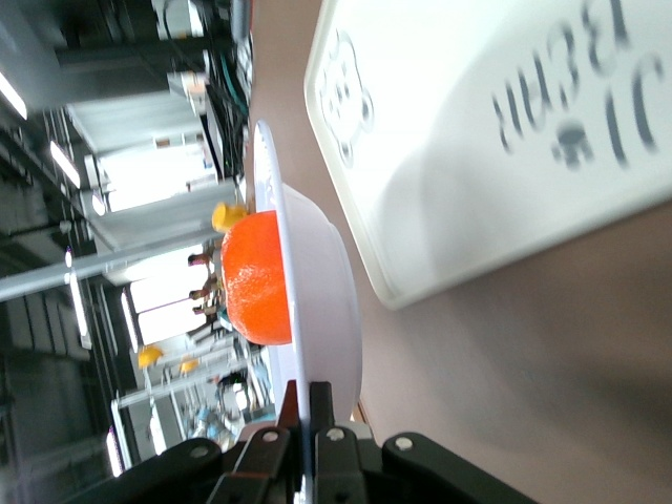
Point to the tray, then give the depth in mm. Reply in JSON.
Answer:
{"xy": [494, 137], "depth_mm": 230}

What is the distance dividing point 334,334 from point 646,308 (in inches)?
5.47

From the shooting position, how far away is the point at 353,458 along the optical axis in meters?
0.10

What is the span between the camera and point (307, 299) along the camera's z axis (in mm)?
151

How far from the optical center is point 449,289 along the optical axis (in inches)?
12.66

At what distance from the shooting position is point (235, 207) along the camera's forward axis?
3.344 feet

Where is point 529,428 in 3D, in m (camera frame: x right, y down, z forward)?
(0.130, 0.119, 0.273)

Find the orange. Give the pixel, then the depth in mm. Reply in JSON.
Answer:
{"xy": [257, 277], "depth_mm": 194}

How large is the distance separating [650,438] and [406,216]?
0.21 meters

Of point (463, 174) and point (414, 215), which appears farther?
point (414, 215)

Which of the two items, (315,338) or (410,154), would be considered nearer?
(315,338)

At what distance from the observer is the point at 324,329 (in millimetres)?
156

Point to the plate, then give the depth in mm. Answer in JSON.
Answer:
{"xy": [316, 314], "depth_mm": 153}

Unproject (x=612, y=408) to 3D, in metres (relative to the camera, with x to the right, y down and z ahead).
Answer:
(0.142, 0.080, 0.208)

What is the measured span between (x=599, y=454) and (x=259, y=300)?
0.21 meters

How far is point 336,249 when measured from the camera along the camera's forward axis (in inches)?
7.34

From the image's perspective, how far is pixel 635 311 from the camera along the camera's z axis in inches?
7.17

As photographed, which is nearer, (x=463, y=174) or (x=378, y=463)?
(x=378, y=463)

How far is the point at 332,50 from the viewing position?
394 mm

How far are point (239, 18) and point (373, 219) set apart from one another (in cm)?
47.4
